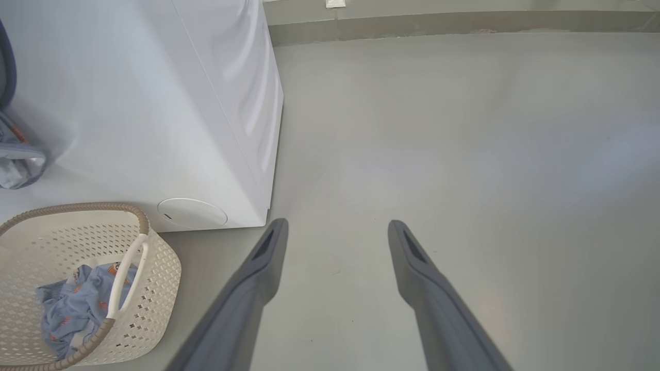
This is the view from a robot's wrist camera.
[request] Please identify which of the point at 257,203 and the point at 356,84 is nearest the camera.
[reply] The point at 257,203.
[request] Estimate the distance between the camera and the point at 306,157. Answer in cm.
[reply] About 55.3 cm.
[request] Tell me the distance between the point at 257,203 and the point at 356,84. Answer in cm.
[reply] About 46.6 cm.
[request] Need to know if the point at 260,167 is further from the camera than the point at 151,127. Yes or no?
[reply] Yes.
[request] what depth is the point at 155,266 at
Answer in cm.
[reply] About 34.1 cm.
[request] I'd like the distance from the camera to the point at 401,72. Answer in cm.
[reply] About 71.7 cm.
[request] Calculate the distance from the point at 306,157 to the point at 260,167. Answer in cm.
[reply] About 13.6 cm.
